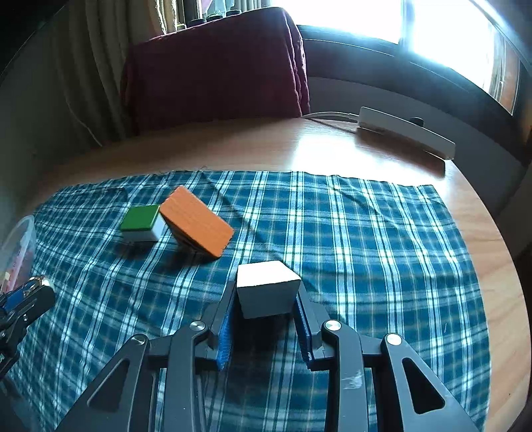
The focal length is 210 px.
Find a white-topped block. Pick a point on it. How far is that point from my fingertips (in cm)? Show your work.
Where the fingertips would meet: pixel (269, 289), depth ≈ 12.9 cm
White-topped block: pixel (266, 287), depth ≈ 10.0 cm
Ahead = object depth − fingertip depth = 10.0 − 12.9 = -2.9 cm
Right of the fingertips ≈ -0.1 cm
Down from the fingertips ≈ -0.9 cm
Distance = √(ahead² + right² + down²) = √((-2.9)² + (-0.1)² + (-0.9)²) = 3.0 cm
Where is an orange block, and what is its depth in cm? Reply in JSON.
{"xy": [195, 225], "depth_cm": 14.7}
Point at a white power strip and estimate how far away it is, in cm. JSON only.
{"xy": [370, 119], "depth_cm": 27.3}
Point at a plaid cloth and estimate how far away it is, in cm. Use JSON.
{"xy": [379, 252], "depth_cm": 14.8}
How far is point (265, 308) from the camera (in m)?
0.105
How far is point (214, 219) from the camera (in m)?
0.159
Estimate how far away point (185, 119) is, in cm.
38.1
